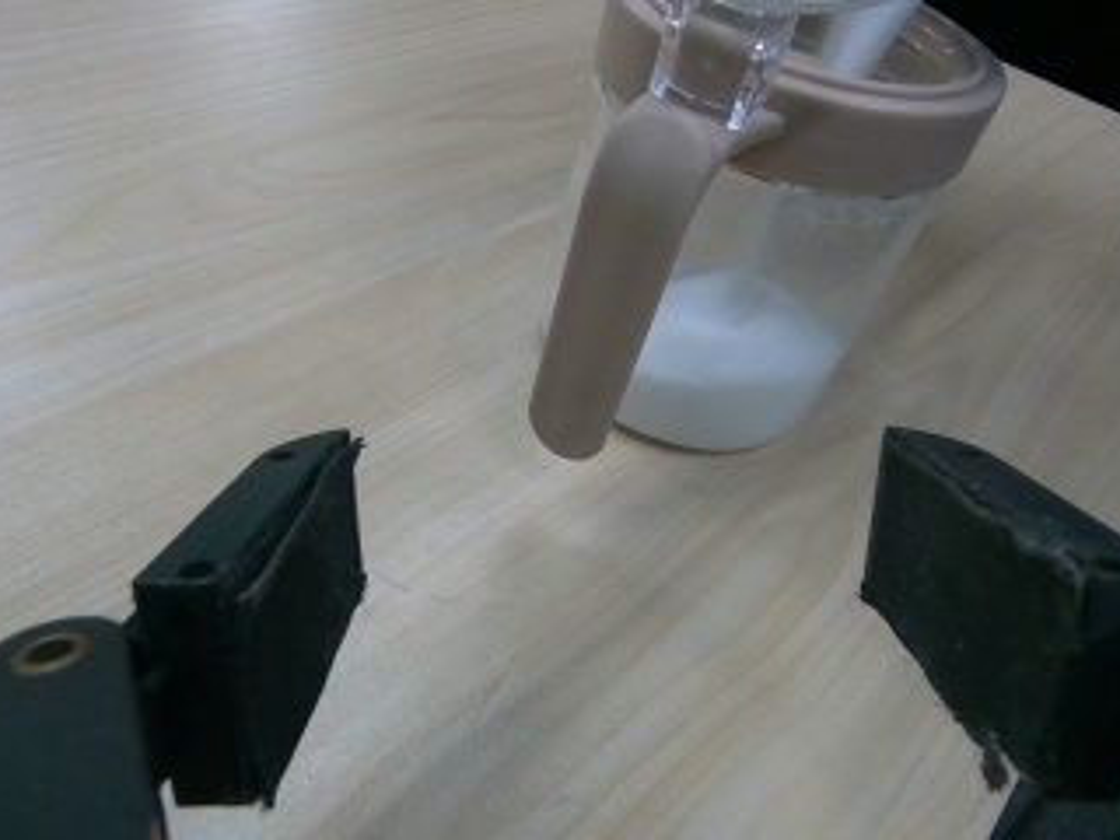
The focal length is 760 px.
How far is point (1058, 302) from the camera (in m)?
0.272
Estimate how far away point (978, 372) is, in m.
0.236
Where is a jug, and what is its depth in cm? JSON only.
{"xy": [782, 138], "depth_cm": 12.7}
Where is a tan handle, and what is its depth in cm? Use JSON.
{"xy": [666, 148], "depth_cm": 11.4}
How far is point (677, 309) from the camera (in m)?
0.161
